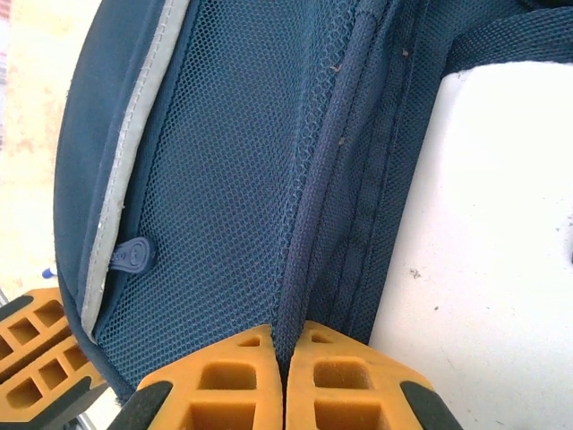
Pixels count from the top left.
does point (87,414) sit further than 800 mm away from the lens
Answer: no
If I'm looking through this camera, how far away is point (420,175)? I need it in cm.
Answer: 12.2 cm
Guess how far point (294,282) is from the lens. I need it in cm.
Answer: 8.1 cm
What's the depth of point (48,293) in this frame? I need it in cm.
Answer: 17.0 cm
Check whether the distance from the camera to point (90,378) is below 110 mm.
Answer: no
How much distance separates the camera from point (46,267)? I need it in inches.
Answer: 19.5 in
